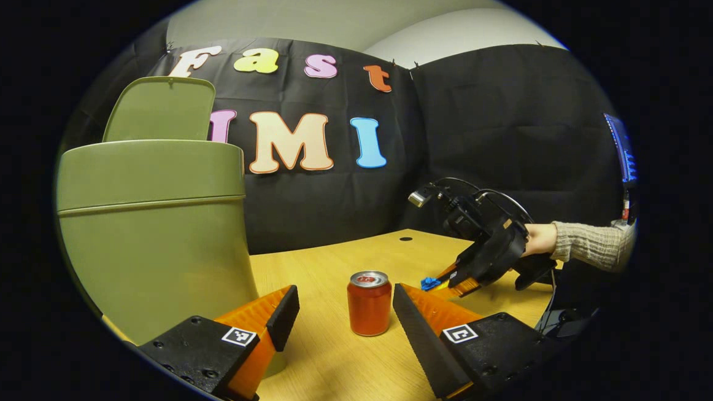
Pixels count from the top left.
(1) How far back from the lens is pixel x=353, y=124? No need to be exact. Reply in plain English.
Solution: From the viewpoint of this photo, pixel x=353, y=124 is 836 mm away.
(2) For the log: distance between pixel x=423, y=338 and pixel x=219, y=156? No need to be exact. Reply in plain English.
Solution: A string stretched from pixel x=423, y=338 to pixel x=219, y=156 would measure 177 mm.
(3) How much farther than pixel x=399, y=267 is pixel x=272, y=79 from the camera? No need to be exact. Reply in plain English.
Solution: The difference in camera distance, pixel x=272, y=79 minus pixel x=399, y=267, is 172 mm.
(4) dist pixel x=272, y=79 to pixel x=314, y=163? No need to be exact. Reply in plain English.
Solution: Pixel x=314, y=163 lies at a distance from pixel x=272, y=79 of about 507 mm.
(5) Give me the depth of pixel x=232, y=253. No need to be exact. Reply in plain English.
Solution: The distance from the camera to pixel x=232, y=253 is 119 mm.
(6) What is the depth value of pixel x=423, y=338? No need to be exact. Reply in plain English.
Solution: The estimated depth of pixel x=423, y=338 from the camera is 71 mm.
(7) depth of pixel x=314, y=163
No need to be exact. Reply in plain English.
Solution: Pixel x=314, y=163 lies at roughly 747 mm from the camera.
